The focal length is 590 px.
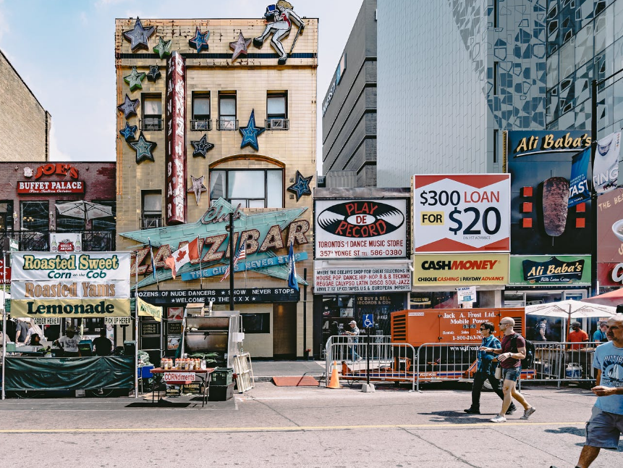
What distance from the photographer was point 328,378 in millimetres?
16850

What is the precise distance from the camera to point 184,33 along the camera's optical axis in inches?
1013

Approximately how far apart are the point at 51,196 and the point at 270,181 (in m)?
9.83

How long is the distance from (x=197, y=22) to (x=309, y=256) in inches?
446

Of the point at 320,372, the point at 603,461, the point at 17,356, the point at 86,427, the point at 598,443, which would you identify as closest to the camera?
the point at 598,443

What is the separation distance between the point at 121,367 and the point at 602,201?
21.1 metres

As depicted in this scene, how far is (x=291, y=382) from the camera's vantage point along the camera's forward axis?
57.3 ft

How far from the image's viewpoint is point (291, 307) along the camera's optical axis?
85.7 ft

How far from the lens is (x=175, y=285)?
24.8 m

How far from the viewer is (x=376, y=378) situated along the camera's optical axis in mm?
16520

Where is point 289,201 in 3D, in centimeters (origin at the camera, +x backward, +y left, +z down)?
(-2555, 97, -143)

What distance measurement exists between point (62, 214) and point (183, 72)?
26.6 feet

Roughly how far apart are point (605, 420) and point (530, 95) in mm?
34359

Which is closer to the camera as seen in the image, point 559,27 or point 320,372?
point 320,372

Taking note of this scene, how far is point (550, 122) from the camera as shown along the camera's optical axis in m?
38.6

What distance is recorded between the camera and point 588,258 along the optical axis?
84.0ft

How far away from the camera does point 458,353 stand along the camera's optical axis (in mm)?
16278

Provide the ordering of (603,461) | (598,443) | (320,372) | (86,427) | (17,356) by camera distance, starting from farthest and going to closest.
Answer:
(320,372) → (17,356) → (86,427) → (603,461) → (598,443)

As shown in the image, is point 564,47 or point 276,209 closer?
point 276,209

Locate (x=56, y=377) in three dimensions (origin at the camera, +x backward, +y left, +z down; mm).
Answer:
(-13712, 5959, 3350)

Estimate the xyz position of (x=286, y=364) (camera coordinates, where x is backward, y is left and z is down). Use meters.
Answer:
(-23.30, 1.00, 5.13)

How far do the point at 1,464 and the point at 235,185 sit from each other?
19.1 meters

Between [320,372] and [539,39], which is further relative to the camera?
[539,39]
